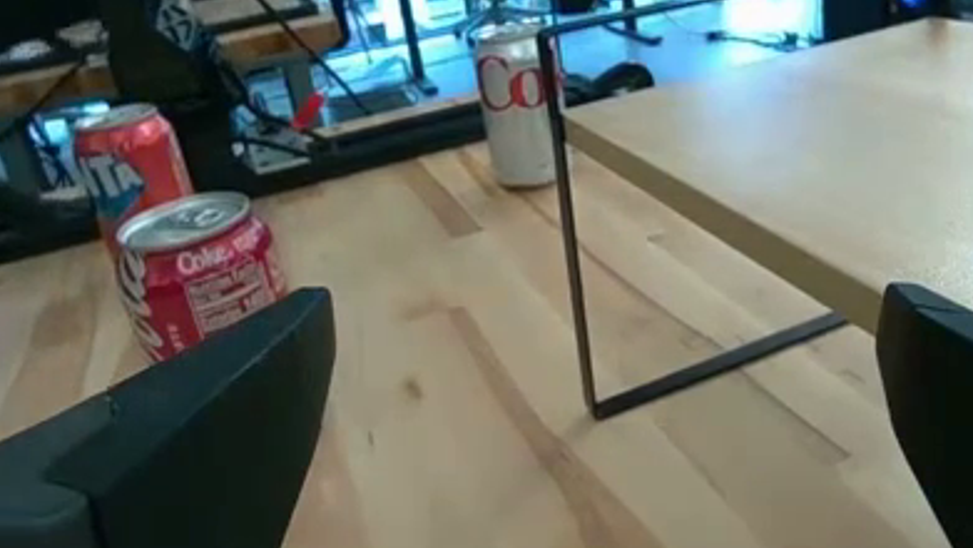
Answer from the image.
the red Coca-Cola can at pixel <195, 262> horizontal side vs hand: left
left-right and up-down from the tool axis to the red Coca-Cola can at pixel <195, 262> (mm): left by 174 and down by 103
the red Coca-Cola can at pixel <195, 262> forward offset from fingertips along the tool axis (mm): 235
